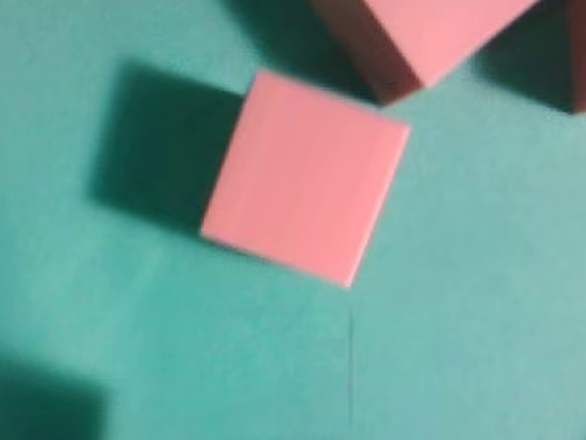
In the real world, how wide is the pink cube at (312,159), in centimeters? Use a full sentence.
The real width of the pink cube at (312,159) is roughly 2.9 centimeters.

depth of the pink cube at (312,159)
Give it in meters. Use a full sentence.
The camera sees the pink cube at (312,159) at a depth of 0.136 meters.

